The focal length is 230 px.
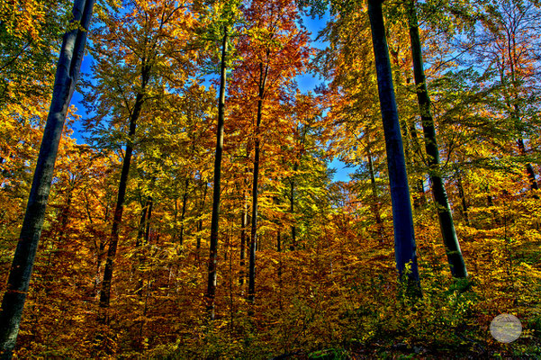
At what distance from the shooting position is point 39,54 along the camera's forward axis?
6566 millimetres

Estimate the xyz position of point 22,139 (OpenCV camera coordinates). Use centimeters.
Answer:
(-1486, -245, 1380)

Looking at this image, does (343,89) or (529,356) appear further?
(343,89)

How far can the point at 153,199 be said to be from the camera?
13547mm

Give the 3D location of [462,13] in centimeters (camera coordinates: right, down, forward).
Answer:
(533, -462, 642)

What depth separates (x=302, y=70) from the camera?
10.8 m

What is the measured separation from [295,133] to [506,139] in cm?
715

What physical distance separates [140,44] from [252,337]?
1078 centimetres

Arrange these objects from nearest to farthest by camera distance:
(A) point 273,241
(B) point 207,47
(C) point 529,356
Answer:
(C) point 529,356 < (B) point 207,47 < (A) point 273,241

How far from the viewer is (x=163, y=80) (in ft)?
34.1

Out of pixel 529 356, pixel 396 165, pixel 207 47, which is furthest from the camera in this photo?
pixel 207 47

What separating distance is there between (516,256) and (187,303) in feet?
36.2

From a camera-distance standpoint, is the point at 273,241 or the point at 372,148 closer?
the point at 372,148

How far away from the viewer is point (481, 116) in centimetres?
682

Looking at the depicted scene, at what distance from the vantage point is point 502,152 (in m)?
8.30

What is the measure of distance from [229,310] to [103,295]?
413cm

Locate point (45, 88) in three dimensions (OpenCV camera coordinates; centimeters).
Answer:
(-710, -288, 728)

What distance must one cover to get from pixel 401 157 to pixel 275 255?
6.52 m

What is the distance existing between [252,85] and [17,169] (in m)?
12.8

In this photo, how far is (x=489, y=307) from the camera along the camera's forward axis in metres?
3.31

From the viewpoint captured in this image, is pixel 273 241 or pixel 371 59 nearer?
pixel 371 59

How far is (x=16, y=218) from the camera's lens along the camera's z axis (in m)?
13.6

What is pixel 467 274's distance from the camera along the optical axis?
6934mm
